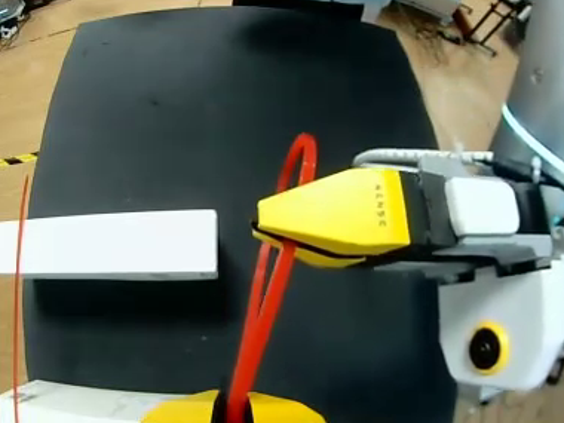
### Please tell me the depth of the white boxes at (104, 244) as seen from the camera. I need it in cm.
About 27.7 cm.

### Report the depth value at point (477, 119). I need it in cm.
174.4 cm, roughly.

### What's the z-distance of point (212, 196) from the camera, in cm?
I'd say 42.5 cm.

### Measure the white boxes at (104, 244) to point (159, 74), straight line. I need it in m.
About 0.330 m, straight-line.

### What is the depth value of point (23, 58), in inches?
It's about 50.3 in away.

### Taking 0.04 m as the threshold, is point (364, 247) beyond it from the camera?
yes

